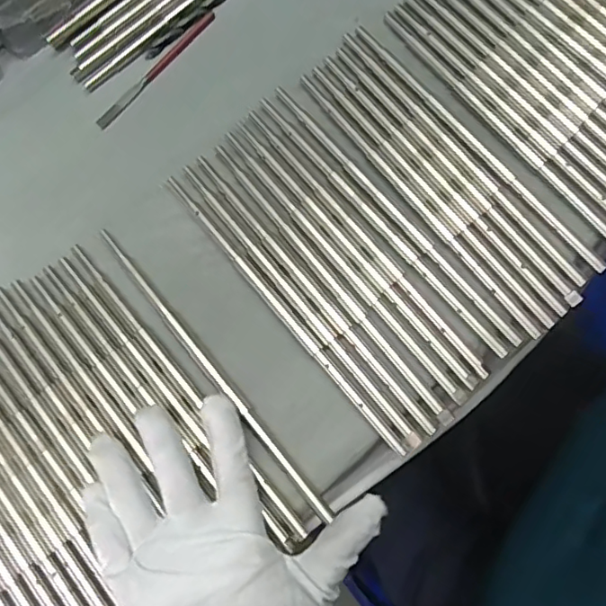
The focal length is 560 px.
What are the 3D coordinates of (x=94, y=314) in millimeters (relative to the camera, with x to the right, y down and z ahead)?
(-122, 7, 327)

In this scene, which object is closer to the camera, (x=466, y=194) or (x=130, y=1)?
(x=466, y=194)

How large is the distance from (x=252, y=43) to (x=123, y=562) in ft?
1.035

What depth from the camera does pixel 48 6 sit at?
0.358m

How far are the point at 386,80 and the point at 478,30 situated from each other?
0.068m

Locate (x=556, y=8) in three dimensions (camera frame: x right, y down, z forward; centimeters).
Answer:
(16.1, -18.7, 35.4)

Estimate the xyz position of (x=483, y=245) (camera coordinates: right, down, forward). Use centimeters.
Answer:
(10.4, -3.3, 32.3)

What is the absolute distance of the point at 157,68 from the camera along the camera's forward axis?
0.368 meters

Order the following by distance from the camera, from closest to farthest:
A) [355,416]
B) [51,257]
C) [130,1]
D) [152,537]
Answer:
[152,537] < [355,416] < [51,257] < [130,1]

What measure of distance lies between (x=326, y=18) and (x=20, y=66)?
0.207 metres

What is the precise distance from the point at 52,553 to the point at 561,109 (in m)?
0.384

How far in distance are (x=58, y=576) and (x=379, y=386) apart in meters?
0.197

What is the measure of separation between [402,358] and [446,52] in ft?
0.647

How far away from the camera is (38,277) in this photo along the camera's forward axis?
335 millimetres

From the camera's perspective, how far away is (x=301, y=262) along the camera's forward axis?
327 millimetres

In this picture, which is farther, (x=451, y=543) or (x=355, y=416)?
(x=451, y=543)

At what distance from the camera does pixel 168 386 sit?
314mm

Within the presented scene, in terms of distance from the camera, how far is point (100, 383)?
0.316 meters

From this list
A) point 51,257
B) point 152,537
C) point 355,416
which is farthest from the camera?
point 51,257

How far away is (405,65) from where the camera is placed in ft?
1.163

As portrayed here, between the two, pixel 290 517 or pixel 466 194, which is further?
pixel 466 194

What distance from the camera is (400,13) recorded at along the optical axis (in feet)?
1.193

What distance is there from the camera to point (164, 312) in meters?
0.325
